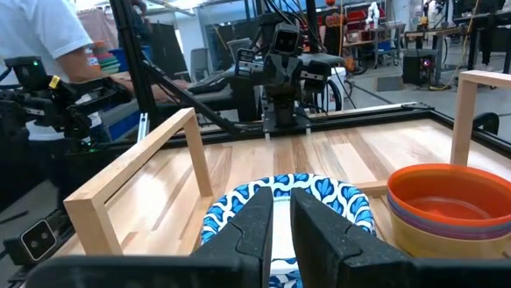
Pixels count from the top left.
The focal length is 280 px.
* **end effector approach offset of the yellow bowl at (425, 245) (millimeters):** 135
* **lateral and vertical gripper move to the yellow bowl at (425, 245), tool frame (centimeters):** right by 16.1, then down by 13.0
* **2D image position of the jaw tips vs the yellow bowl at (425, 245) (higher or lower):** higher
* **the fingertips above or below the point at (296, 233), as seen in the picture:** above
